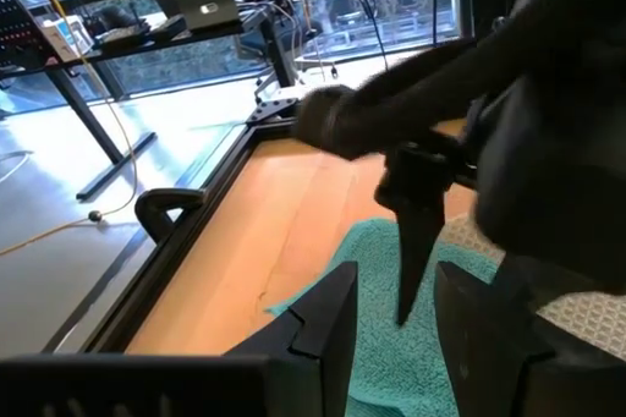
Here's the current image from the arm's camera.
how far in front of the tool tip is the teal towel seen at 401,398, along the approach Answer: Roughly 8.2 centimeters.
Please report the left/right offset of the teal towel seen at 401,398 from the gripper. Answer: Roughly 1.2 centimeters to the right for the teal towel seen at 401,398.
Before grasping, in my camera's picture, do I need to go up or down to point straight at the teal towel seen at 401,398? Answer: Shift down, then it points at the teal towel seen at 401,398.
